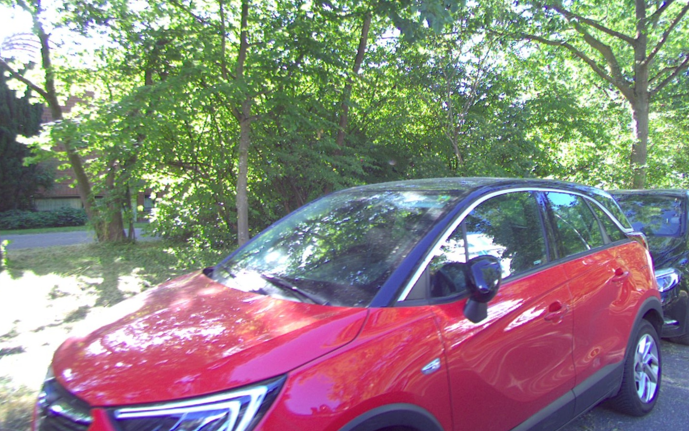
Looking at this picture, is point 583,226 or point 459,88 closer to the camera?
point 583,226

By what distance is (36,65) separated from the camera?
11.6 m

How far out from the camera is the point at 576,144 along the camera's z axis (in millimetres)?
12927

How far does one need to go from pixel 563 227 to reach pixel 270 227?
1816mm

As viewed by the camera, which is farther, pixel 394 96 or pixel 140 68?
pixel 394 96

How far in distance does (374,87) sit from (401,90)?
0.74 m

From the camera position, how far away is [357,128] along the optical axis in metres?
11.5

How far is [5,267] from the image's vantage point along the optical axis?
757cm

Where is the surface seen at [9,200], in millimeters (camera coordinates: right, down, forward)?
(-11565, -481, 16121)

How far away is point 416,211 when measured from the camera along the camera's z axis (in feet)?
7.82

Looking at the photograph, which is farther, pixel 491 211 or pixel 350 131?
pixel 350 131

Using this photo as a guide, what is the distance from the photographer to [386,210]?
247cm

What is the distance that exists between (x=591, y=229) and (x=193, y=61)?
11.9ft

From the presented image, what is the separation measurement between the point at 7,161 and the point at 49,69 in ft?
22.3

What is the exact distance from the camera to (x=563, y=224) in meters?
2.94

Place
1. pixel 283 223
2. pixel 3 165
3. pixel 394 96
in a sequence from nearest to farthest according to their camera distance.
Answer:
1. pixel 283 223
2. pixel 394 96
3. pixel 3 165

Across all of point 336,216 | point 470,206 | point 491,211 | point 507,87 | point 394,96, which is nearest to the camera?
point 470,206

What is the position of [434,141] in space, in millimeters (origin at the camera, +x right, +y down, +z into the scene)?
(2119, -1669, 11088)

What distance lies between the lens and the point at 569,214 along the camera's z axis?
3.02 m

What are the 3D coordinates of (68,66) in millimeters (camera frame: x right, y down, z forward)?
(-6427, -3337, 10717)

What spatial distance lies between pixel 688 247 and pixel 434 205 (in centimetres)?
398

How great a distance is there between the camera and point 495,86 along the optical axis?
34.8 ft

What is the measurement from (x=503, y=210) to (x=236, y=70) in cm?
422
